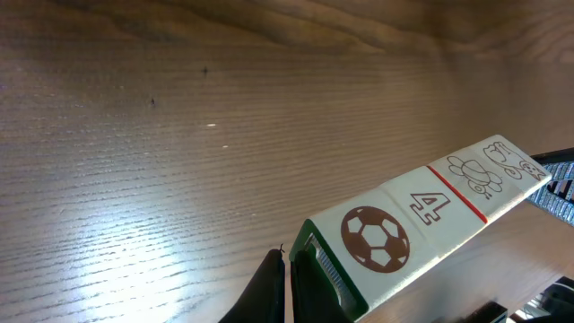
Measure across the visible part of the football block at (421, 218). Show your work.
Real size: about 2.8 cm
Endpoints: (392, 178), (447, 254)
Size in pixels = sqrt((447 - 392)^2 + (254 - 178)^2) = 94 px
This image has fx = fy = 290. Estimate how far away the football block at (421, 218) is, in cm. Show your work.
Depth = focal length * real size / size in pixels = 290 * 2.8 / 94 = 8.6 cm
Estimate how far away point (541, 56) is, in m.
0.406
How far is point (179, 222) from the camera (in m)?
0.199
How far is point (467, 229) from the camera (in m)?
0.093
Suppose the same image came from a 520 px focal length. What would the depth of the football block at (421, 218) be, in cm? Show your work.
Depth = focal length * real size / size in pixels = 520 * 2.8 / 94 = 15.5 cm
